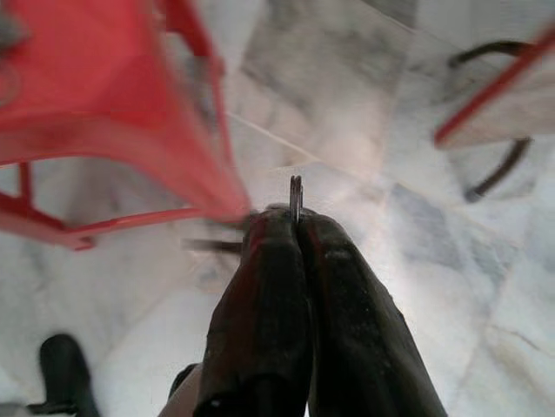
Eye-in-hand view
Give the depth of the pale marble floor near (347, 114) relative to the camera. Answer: Approximately 699 millimetres
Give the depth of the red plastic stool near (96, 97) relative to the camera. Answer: Approximately 229 millimetres
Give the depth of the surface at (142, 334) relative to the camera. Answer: Approximately 628 millimetres
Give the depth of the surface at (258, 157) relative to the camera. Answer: Approximately 679 millimetres
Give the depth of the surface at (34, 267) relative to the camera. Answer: Approximately 636 millimetres
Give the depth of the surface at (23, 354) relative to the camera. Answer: Approximately 618 millimetres
